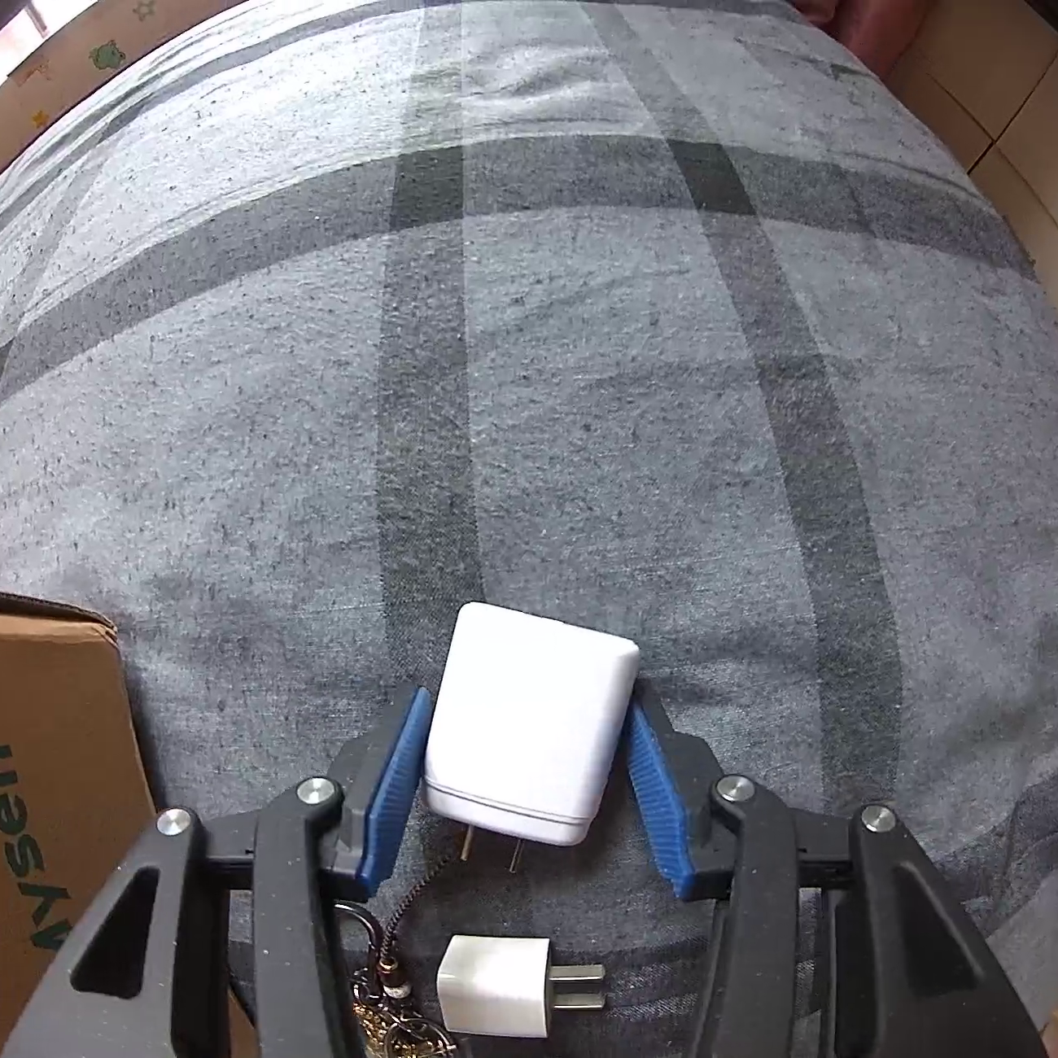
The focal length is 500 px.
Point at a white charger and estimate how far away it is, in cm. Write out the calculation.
Pixel: (533, 699)
Endpoints: (436, 704), (614, 748)
Apparent size = √((614 - 436)² + (748 - 704)²) = 183 px
Physical size ≈ 4.0 cm
Distance = focal length × physical size / apparent size = 500 × 4.0 / 183 = 10.9 cm
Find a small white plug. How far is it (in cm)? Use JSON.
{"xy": [496, 985], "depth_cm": 9.6}
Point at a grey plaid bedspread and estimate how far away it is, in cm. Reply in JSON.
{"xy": [361, 321], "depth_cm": 14.5}
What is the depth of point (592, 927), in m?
0.114
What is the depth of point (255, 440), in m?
0.140
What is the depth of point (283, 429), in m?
0.140
